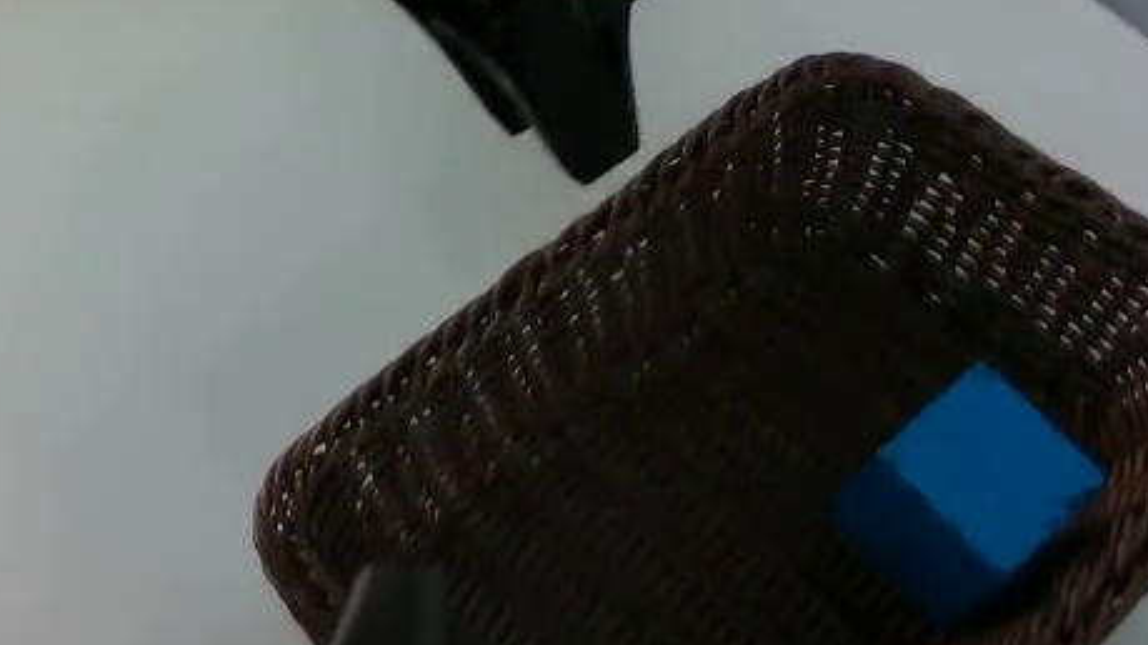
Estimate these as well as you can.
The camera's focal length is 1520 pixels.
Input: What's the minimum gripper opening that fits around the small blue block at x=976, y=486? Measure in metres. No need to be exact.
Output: around 0.07 metres
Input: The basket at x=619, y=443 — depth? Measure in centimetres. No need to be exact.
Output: around 52 centimetres
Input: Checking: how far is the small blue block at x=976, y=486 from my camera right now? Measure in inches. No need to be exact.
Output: around 18 inches
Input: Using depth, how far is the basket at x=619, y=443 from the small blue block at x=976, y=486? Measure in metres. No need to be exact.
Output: around 0.12 metres
